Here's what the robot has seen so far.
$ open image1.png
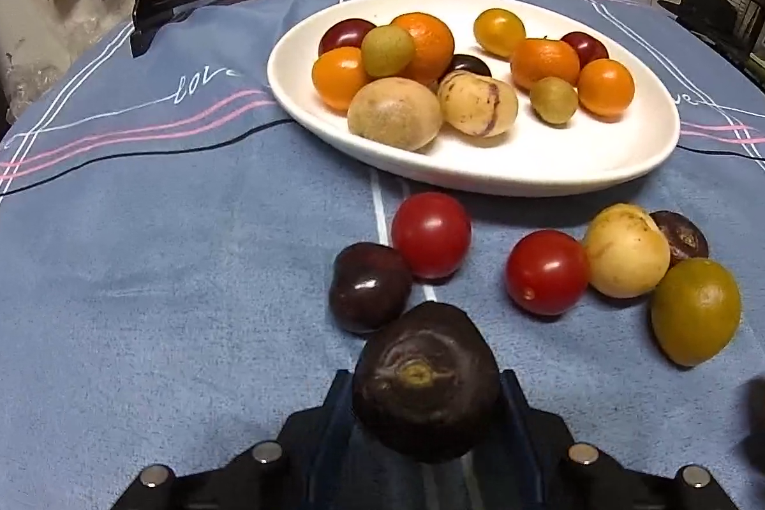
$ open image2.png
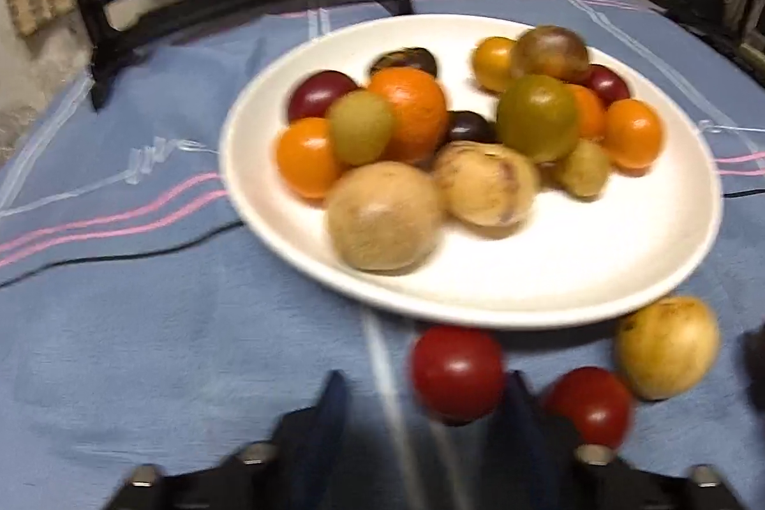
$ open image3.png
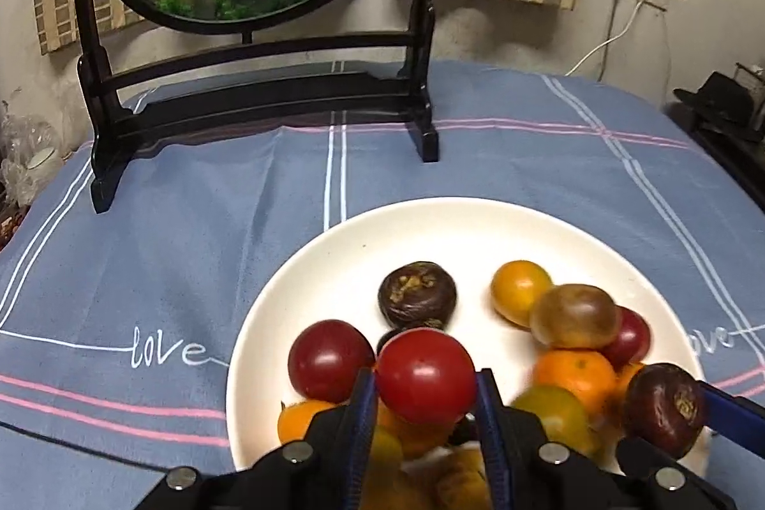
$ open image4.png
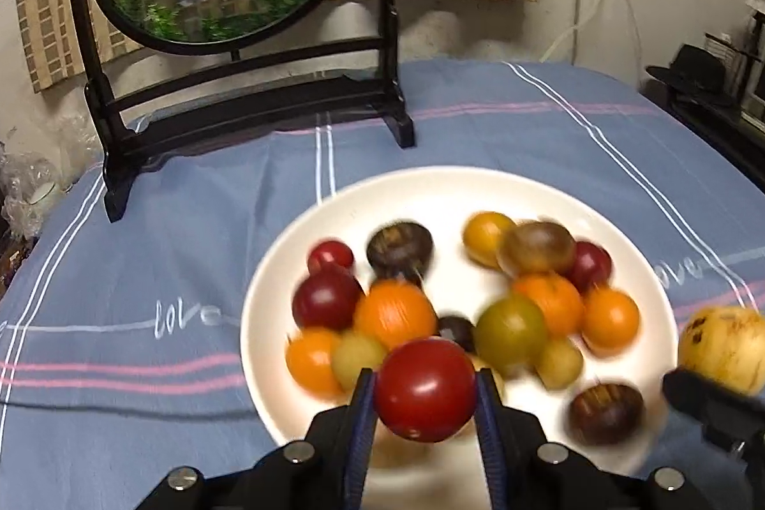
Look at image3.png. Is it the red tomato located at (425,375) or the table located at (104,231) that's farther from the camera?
The table
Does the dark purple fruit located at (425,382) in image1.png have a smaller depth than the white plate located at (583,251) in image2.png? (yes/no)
Yes
